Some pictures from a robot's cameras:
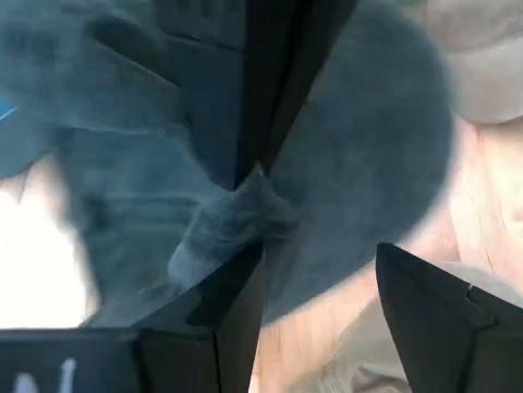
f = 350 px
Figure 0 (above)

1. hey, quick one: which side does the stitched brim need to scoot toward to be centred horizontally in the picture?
left
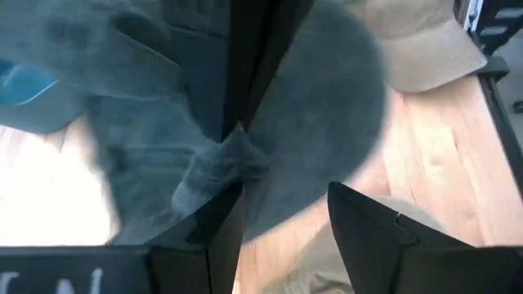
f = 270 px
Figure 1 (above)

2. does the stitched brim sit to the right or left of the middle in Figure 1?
right
